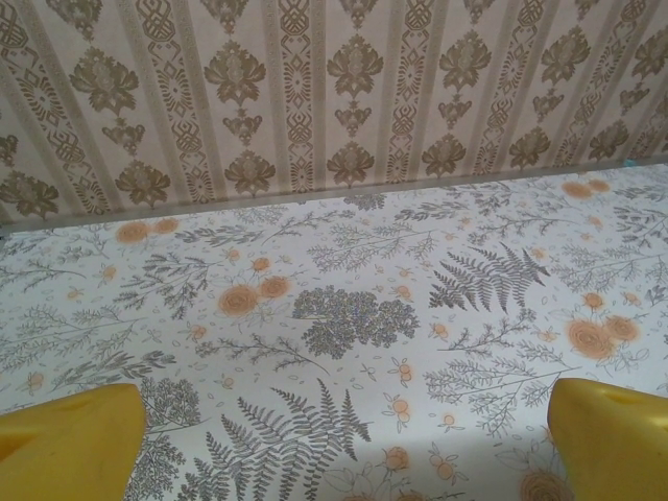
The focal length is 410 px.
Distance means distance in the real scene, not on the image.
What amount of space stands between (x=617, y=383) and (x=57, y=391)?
51.5 centimetres

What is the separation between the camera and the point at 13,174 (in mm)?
497

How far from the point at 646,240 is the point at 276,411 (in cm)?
50.3

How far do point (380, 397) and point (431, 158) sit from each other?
37.3 cm

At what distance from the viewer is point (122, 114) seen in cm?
47.2

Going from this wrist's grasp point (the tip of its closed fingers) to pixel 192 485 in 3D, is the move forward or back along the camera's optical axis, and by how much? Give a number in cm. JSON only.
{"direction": "forward", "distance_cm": 21.8}

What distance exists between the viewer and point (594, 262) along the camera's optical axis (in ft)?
1.601

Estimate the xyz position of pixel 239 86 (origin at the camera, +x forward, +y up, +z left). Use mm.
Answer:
(476, 194, 115)

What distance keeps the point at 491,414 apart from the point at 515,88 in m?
0.426

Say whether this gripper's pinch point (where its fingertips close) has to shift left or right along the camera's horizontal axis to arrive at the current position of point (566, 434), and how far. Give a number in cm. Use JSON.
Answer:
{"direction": "right", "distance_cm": 4.8}

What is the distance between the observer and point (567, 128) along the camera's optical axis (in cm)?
61.3

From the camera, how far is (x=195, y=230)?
51.2 centimetres

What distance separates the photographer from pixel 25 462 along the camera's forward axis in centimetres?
6.2

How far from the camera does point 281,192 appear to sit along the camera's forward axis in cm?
59.2

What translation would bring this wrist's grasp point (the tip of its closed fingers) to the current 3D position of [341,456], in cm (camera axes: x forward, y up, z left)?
(23.5, -13.3, -0.2)

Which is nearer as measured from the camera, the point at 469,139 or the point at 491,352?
the point at 491,352

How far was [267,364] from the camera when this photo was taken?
0.385 meters

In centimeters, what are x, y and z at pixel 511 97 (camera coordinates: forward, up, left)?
(55.6, 21.2, -24.0)

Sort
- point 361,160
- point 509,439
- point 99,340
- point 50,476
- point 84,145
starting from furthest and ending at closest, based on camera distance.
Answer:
point 361,160
point 84,145
point 99,340
point 509,439
point 50,476

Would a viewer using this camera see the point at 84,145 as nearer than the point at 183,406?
No

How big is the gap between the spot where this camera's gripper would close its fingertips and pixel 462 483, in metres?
0.285

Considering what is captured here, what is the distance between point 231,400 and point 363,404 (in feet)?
0.386

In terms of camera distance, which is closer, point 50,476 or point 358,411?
point 50,476

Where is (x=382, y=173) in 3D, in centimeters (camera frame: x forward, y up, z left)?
(60.5, 11.5, -6.7)

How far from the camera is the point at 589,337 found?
16.28 inches

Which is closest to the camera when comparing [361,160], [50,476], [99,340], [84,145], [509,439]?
[50,476]

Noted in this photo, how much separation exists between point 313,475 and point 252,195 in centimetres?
38.6
